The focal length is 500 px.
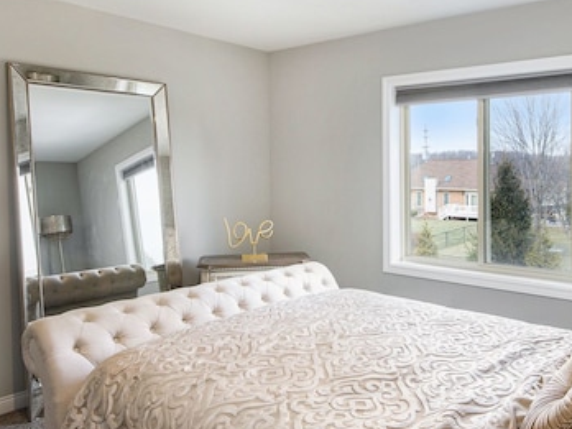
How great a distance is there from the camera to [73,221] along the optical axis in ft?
11.5

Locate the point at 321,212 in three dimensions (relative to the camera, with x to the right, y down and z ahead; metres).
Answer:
(0.32, -0.02, 4.28)

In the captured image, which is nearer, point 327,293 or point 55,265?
point 327,293

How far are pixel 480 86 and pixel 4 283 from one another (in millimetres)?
3268

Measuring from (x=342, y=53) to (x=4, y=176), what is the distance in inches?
98.4

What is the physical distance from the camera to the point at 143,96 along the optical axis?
3773mm

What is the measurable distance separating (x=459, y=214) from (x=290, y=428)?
2.67 metres

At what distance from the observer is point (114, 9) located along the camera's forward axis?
11.4 ft

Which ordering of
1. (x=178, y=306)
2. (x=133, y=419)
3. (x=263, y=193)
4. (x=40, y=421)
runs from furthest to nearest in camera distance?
1. (x=263, y=193)
2. (x=40, y=421)
3. (x=178, y=306)
4. (x=133, y=419)

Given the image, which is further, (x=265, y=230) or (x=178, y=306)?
(x=265, y=230)

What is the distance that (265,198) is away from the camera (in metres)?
4.65

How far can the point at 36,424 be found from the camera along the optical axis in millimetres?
3203

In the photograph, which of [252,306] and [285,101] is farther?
[285,101]

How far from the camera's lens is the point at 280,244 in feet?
15.2

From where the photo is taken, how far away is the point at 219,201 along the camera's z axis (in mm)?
4320

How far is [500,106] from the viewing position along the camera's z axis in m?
3.32

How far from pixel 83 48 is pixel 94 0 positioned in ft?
1.10

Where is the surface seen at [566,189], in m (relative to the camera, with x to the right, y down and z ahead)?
(1.86, -0.16, 3.05)

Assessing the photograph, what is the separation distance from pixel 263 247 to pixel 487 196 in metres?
2.08

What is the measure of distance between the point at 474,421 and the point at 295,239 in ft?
10.6

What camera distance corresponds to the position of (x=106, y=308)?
2.36m

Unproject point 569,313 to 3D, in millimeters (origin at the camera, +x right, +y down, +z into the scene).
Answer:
(1766, 619, 2918)

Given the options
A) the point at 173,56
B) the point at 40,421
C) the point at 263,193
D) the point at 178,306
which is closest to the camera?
the point at 178,306
